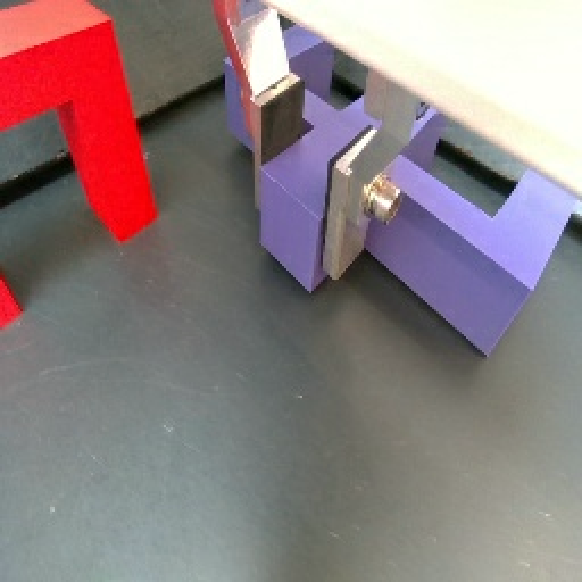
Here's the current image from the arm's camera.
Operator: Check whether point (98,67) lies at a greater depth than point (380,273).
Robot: No
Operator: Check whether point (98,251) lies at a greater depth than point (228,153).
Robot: No
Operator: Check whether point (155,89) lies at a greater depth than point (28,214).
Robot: Yes
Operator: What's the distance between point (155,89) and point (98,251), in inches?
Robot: 4 inches
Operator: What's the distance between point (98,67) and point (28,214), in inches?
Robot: 3 inches
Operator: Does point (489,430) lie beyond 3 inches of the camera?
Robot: Yes
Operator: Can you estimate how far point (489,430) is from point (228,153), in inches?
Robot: 6 inches
